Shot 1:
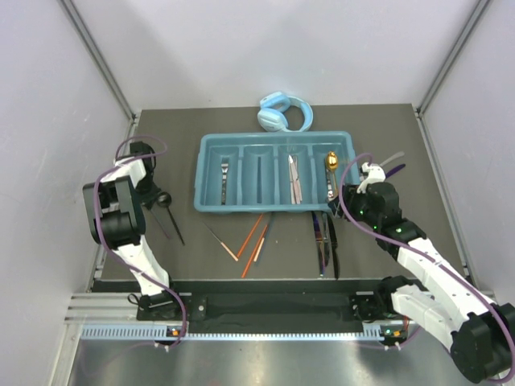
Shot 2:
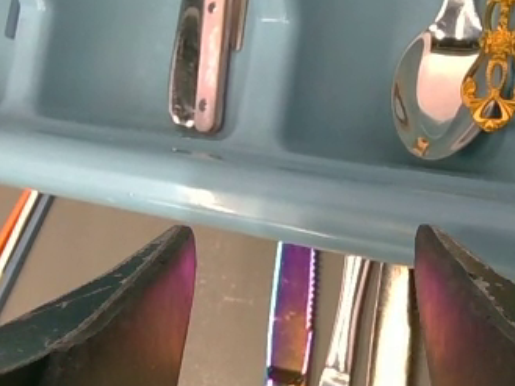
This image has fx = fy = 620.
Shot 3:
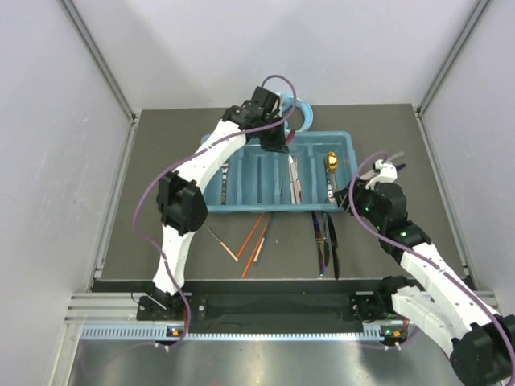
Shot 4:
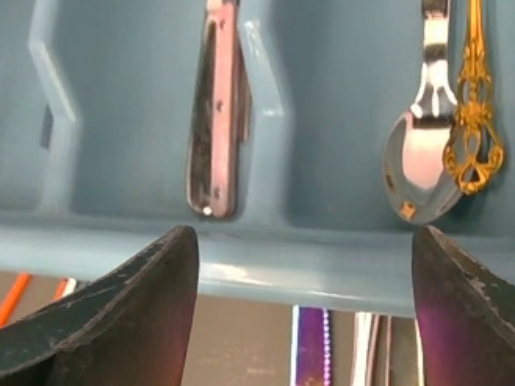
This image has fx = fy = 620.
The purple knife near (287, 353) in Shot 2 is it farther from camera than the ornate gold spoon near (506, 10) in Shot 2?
yes
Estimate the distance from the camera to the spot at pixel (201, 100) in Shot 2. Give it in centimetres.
28.5cm
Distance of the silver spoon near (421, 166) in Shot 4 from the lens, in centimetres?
25.6cm
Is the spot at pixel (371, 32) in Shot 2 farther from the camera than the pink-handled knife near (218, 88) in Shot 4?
no
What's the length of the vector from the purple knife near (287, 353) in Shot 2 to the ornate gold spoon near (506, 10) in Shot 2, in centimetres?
17.0cm
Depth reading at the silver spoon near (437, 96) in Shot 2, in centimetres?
22.6cm
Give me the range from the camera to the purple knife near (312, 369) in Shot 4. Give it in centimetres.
29.2cm
